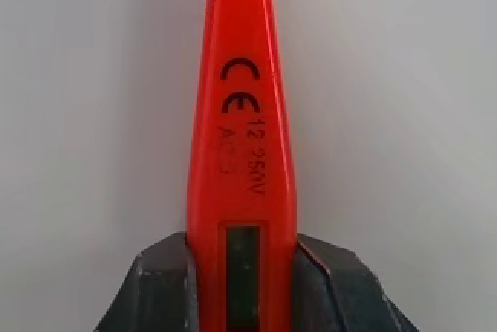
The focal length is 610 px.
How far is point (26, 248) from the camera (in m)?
0.096
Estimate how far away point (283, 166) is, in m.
0.087
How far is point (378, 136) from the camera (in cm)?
9.1
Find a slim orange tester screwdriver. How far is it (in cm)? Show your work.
Pixel: (242, 299)
Edge pixels: (188, 192), (294, 192)
Span in pixels = 294 - 188 = 106 px
Actual span ~ 1.5 cm
Distance from the camera = focal length * actual span / span in pixels = 610 * 1.5 / 106 = 8.6 cm
